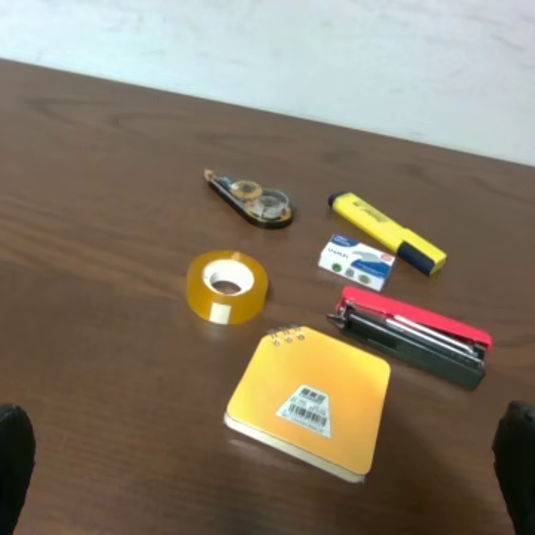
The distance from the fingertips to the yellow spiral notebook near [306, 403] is 17.8 centimetres.
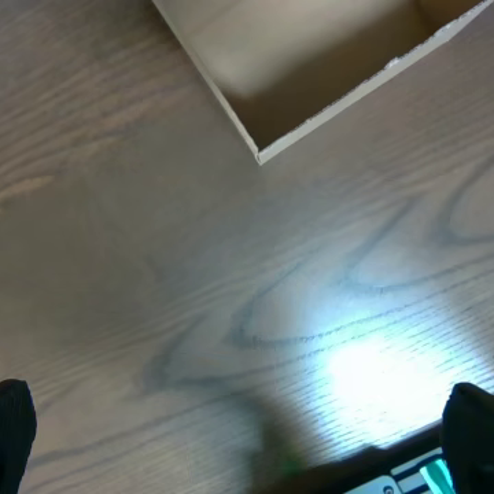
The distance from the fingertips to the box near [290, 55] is 35.9 centimetres.
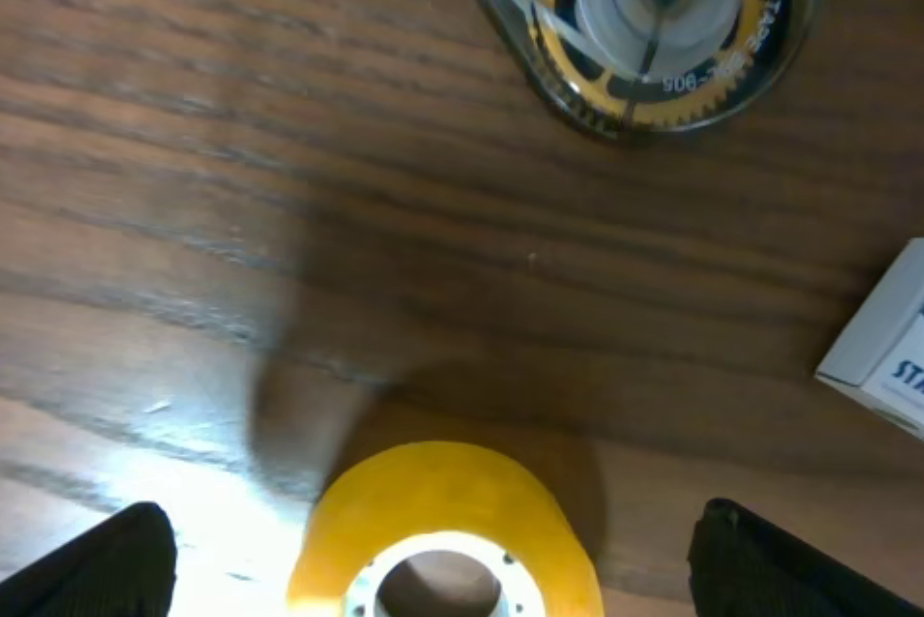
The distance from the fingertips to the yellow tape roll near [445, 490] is 1.3 centimetres.
